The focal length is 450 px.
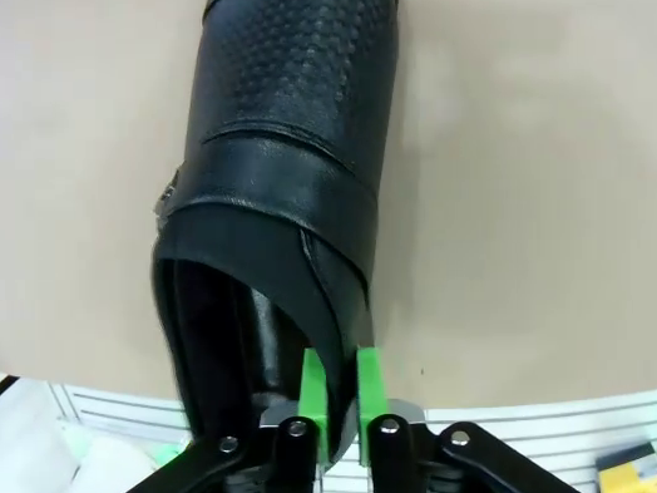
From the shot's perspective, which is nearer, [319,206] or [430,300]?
[319,206]

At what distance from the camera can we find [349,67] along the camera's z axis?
0.453ft

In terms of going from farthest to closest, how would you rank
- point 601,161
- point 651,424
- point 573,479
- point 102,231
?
point 573,479 → point 651,424 → point 102,231 → point 601,161

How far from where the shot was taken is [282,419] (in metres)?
0.106

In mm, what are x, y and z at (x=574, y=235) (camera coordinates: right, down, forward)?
(121, -6, 201)

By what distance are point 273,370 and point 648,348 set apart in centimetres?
21.3

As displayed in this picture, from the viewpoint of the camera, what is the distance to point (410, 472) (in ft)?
0.274

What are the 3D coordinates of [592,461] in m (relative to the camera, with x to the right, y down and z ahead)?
(0.299, 0.244, 0.416)

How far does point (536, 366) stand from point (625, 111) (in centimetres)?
14.5

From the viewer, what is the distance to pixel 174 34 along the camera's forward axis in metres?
0.201

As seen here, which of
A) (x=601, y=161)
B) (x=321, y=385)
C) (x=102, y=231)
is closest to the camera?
(x=321, y=385)

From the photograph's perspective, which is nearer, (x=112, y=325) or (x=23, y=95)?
(x=23, y=95)

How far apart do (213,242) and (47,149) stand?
0.653 ft

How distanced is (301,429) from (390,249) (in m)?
0.135

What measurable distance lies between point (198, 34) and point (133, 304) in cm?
16.8

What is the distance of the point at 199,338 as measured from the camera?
0.153 m

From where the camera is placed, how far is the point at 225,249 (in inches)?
4.60

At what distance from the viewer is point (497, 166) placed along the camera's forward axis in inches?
7.78

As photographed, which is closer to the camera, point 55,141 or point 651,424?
point 55,141

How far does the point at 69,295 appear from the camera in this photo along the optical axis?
281 mm

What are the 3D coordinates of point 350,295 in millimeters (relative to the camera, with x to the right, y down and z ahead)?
(6, 14, 130)

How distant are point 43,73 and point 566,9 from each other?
0.282 meters

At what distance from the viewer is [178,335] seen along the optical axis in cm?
14.9
